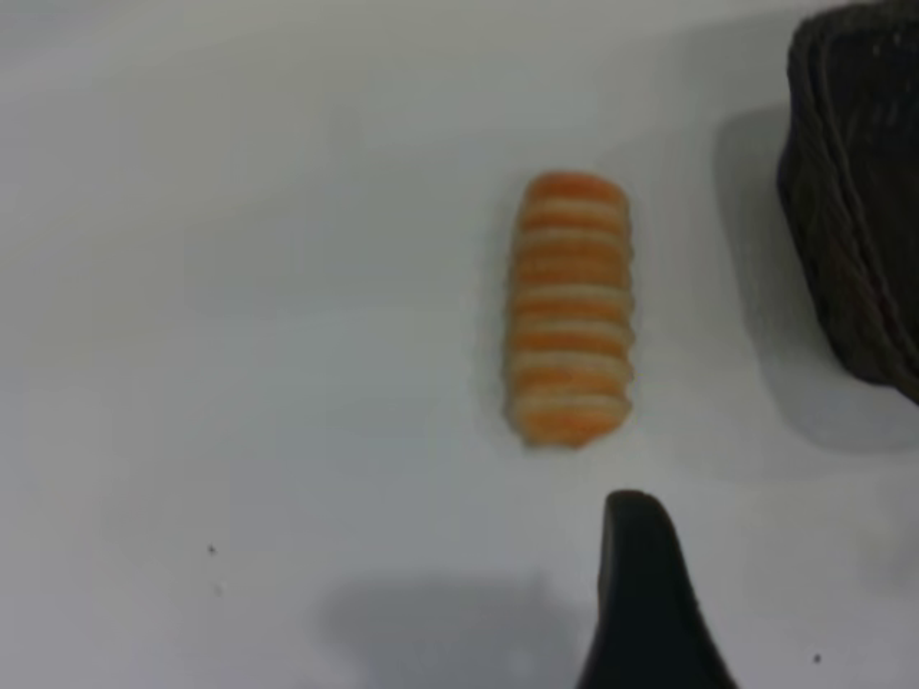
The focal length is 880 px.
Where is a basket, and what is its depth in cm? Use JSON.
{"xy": [862, 216], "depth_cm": 40.9}
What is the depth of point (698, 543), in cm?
44.6
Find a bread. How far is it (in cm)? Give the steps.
Pixel: (570, 309)
Endpoints: (564, 446), (576, 172)
Size in pixels = sqrt((576 - 564)**2 + (446 - 172)**2) = 274 px
Real size ~ 14.7 cm
Distance = focal length * real size / size in pixels = 880 * 14.7 / 274 = 47.2 cm
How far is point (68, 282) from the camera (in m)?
0.489
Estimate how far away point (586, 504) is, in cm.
45.2
